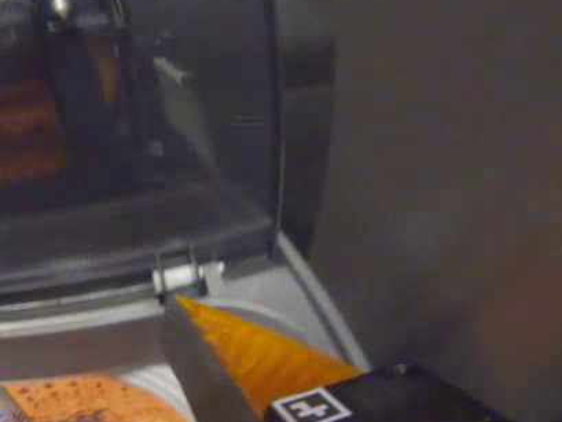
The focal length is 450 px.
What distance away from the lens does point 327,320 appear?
25.4 cm

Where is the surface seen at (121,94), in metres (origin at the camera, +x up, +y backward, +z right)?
(0.063, -0.195, -0.073)

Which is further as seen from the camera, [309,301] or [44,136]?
[309,301]

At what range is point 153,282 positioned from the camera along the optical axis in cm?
25.8

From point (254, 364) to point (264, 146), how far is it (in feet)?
0.527

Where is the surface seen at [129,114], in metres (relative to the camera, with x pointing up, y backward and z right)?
(0.054, -0.204, -0.072)

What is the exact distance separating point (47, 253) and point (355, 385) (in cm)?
19.6

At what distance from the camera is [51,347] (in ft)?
0.711

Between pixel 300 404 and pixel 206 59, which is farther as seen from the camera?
pixel 206 59

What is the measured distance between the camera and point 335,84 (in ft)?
1.761

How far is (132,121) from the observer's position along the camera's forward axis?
0.207 m

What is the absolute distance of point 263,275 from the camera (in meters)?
0.280

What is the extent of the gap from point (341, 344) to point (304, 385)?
138 mm

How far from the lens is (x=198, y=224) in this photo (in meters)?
0.261

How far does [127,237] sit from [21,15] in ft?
0.489

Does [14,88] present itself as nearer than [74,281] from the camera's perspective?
Yes

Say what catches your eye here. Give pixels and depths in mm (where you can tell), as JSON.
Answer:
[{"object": "plain grey panel", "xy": [496, 168]}, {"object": "small grey washing machine", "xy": [319, 319], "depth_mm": 259}]

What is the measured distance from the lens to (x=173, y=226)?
254mm
